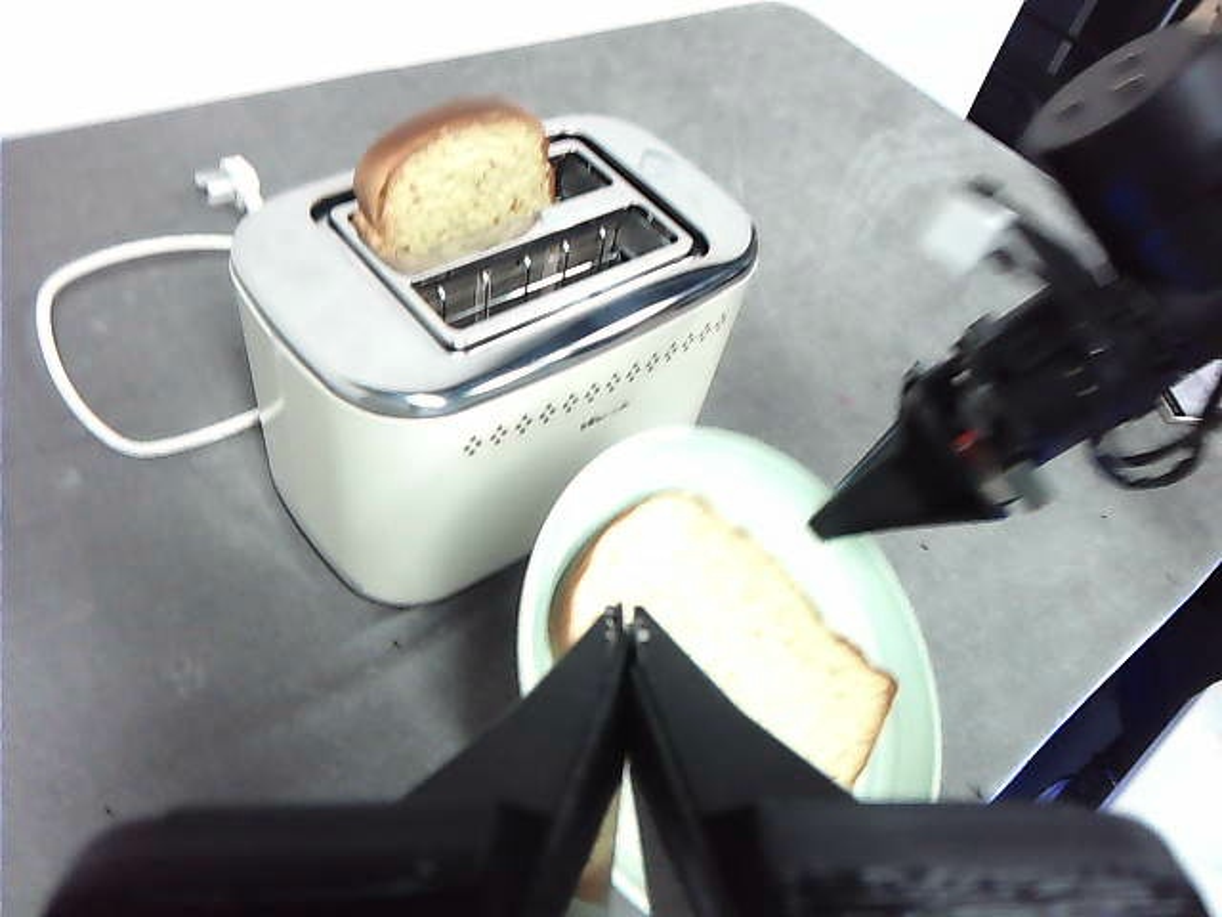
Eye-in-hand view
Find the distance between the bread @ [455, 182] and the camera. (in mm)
412 mm

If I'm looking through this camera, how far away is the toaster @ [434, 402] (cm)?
35.1 cm

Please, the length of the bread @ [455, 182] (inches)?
3.9 in

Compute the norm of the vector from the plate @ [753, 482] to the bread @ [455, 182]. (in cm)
20.1 cm

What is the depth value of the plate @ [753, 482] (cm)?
41.3 cm

